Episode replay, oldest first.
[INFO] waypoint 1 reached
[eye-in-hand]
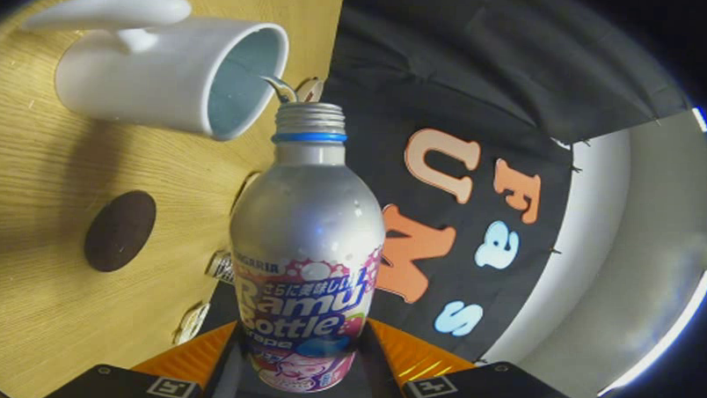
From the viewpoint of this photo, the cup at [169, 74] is 85 mm away.
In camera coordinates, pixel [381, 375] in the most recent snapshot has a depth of 89 mm.
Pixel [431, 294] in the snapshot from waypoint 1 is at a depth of 867 mm.
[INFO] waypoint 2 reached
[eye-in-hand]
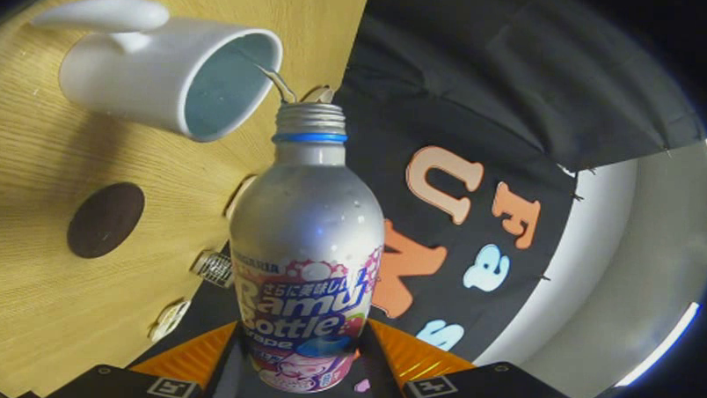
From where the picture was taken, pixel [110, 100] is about 91 mm away.
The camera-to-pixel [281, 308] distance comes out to 96 mm.
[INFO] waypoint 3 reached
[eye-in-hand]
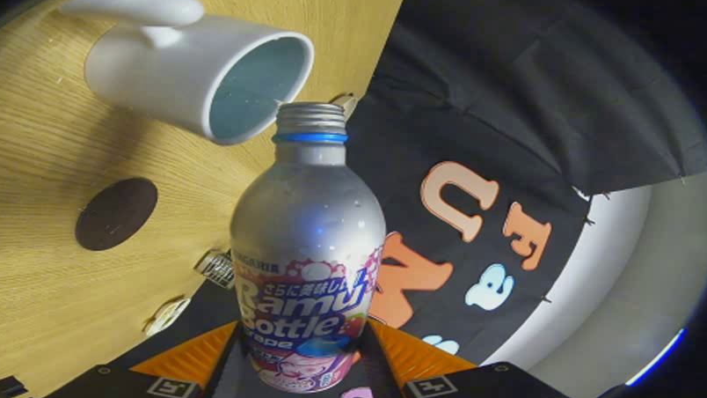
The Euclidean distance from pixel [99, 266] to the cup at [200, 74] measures 245 mm.
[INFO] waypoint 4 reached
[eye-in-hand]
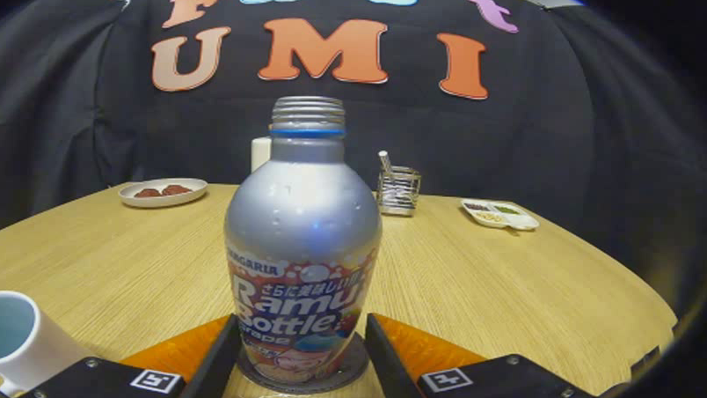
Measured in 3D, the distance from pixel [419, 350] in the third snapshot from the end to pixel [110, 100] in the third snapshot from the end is 191 mm.
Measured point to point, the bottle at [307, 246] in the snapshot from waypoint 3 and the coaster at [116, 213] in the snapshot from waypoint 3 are 207 mm apart.
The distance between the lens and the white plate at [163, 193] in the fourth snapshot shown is 509 mm.
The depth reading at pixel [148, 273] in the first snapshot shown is 259 mm.
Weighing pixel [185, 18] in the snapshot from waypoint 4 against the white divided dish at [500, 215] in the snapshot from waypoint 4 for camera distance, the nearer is the white divided dish at [500, 215] in the snapshot from waypoint 4.
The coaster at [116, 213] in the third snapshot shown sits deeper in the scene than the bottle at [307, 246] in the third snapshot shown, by 94 mm.
